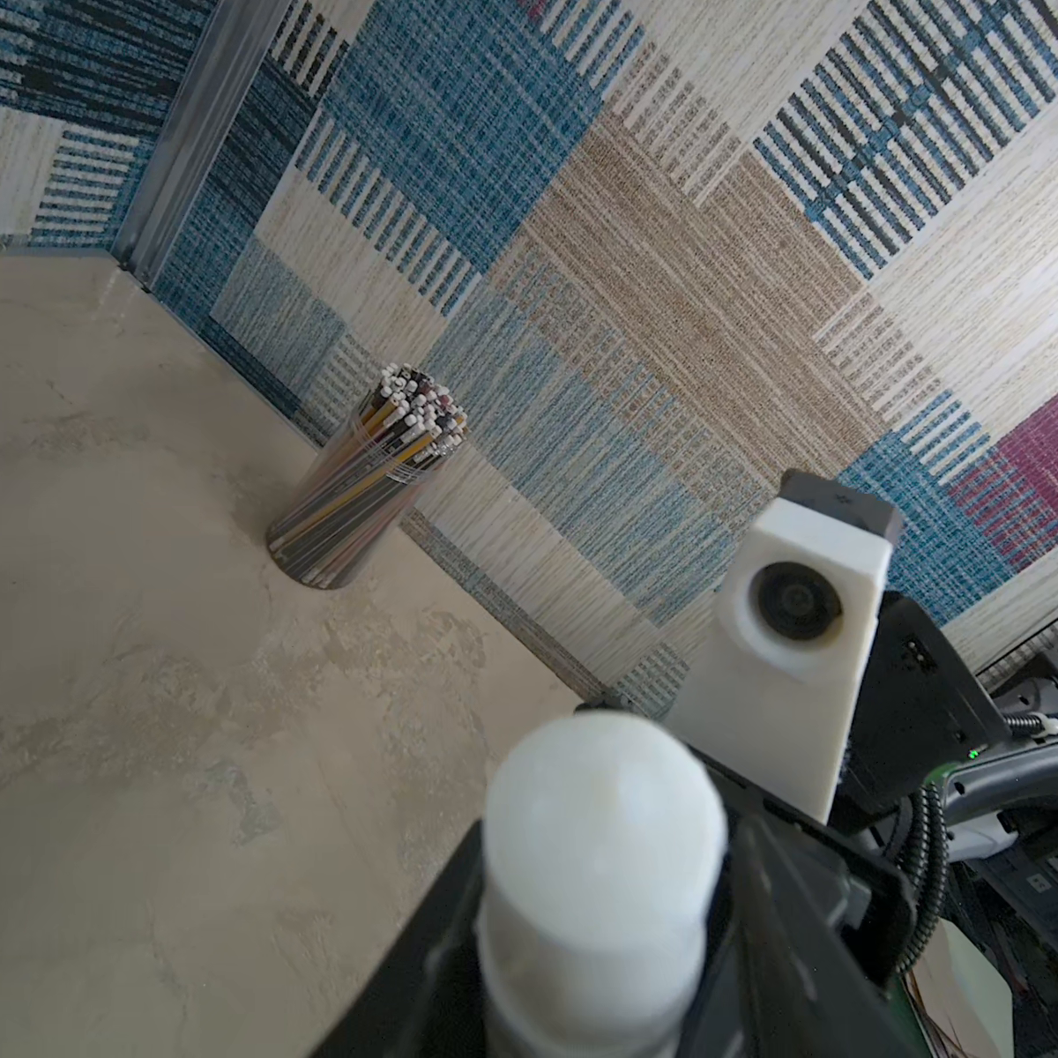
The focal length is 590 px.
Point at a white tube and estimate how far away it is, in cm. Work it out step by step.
Location: (607, 821)
Edge pixels: (486, 879), (710, 894)
Span in pixels = sqrt((710 - 486)^2 + (894 - 879)^2) = 225 px
True span: about 2.3 cm
Distance = focal length * true span / span in pixels = 590 * 2.3 / 225 = 6.0 cm
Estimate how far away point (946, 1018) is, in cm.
71.6
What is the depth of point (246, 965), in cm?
32.8
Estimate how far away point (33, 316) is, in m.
0.491
